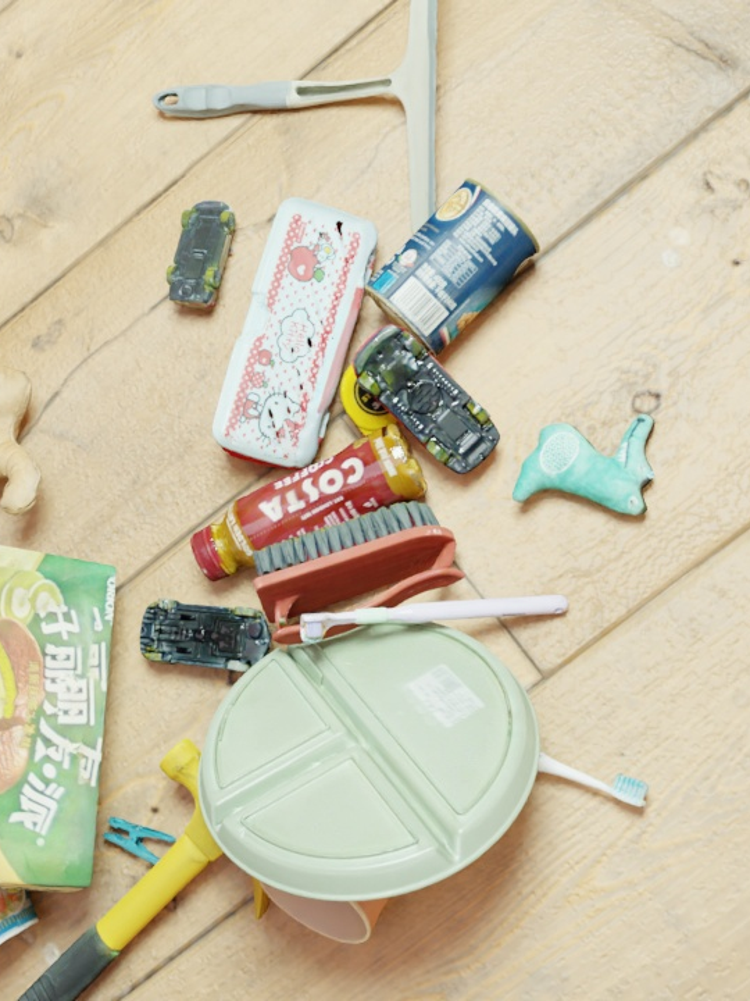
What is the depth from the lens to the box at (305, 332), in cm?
95.7
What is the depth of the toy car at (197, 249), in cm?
101.1
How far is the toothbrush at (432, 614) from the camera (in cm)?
87.4
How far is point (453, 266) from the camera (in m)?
0.891
